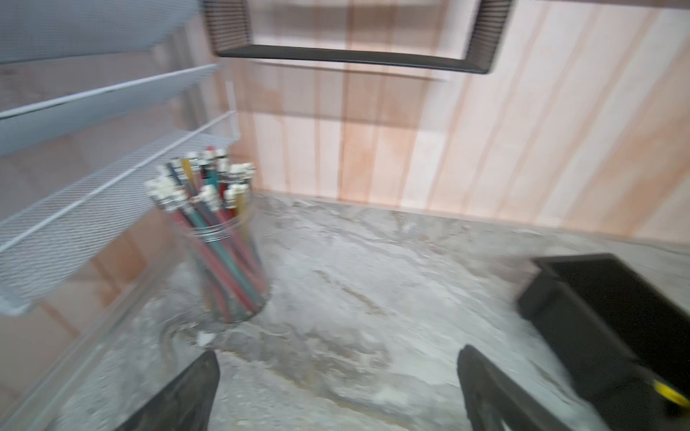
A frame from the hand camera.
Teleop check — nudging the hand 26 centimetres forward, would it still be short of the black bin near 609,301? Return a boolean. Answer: false
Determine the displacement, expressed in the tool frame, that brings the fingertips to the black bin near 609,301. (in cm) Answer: 36.0 centimetres to the right, 14.8 centimetres down, 17.8 centimetres forward
